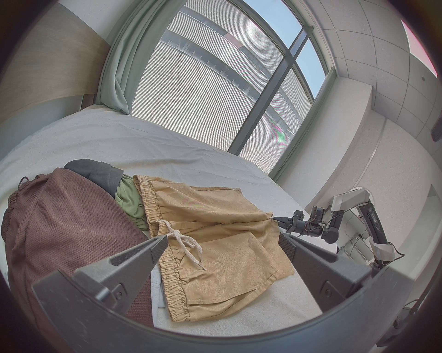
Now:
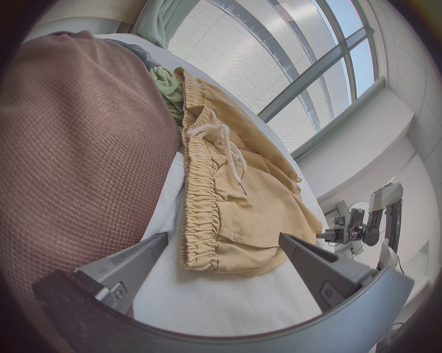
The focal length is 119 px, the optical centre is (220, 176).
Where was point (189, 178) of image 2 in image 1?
[163, 277]
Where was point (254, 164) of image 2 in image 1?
[214, 235]
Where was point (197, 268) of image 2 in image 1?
[178, 320]
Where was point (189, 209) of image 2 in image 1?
[167, 295]
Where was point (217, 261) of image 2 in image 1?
[189, 316]
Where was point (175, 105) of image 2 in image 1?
[141, 218]
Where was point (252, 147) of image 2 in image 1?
[210, 222]
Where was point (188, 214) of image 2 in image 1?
[167, 298]
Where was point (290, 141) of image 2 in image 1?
[266, 160]
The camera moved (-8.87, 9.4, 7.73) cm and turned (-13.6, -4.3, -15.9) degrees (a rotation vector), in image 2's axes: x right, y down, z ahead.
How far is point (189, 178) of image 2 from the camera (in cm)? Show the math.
Match in image 1: (163, 277)
Lens distortion: too large to triangulate
Depth by eye ≈ 10.5 cm
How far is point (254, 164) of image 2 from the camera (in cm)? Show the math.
Match in image 1: (214, 235)
Lens distortion: small
Corrected for the turn = (214, 235) rotated by (13.6, 4.3, 15.9) degrees = (212, 201)
Shift in x = 212 − 254 = -42 px
Pixels from centre = 212 − 220 = -8 px
Depth = (focal length × move right − pixels from centre × move ahead) ÷ shift = (119 × (-8.87) − (-8) × 7.73) ÷ (-42) = (-1055.53 − (-61.84)) ÷ (-42) = -993.69 ÷ (-42) = 23.7 cm
